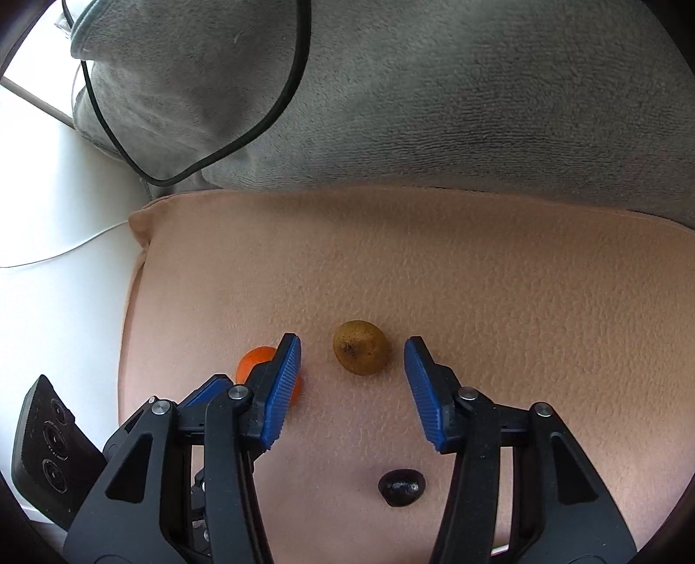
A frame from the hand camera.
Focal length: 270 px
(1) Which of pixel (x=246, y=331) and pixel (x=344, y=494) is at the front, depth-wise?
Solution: pixel (x=344, y=494)
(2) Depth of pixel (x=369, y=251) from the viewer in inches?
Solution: 6 inches
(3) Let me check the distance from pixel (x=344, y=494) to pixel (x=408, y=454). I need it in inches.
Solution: 2 inches
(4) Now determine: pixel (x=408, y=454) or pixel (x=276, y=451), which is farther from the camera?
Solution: pixel (x=276, y=451)
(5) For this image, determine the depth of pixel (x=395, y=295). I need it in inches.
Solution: 6 inches
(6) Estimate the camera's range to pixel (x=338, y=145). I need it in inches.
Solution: 4 inches
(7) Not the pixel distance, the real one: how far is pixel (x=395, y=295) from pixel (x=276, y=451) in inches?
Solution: 5 inches
